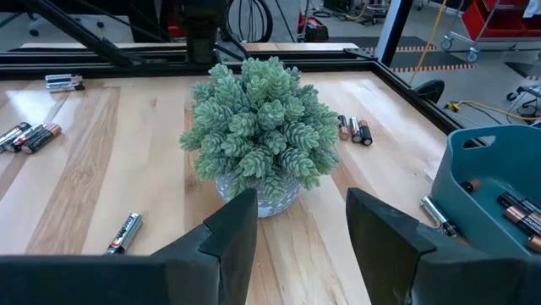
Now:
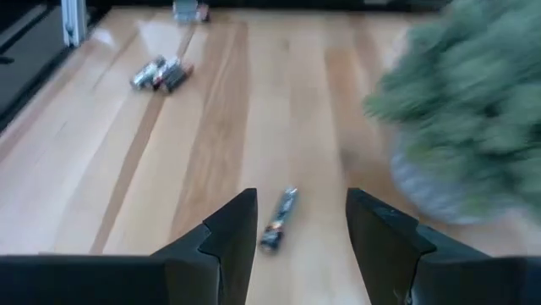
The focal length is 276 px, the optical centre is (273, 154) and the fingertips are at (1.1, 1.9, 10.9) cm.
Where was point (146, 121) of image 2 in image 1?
[5, 178]
